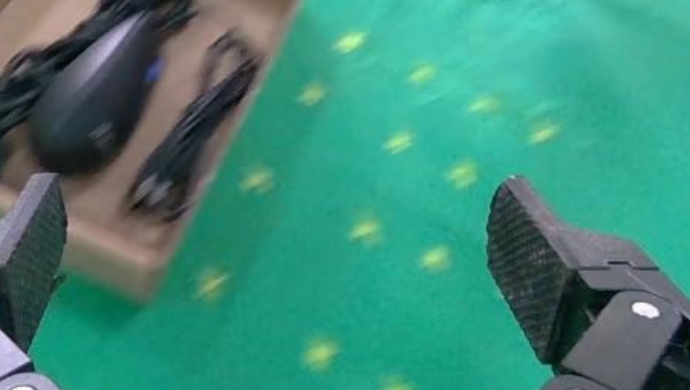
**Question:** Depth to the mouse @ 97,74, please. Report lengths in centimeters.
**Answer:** 30.8 cm

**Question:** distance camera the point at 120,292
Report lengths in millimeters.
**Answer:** 309 mm

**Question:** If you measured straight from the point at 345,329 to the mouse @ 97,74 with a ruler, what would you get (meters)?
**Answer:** 0.178 m

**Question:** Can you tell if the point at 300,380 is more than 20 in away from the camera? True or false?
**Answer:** false

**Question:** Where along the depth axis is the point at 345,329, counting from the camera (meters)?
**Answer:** 0.335 m

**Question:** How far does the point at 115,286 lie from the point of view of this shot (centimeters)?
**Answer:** 30.4 cm

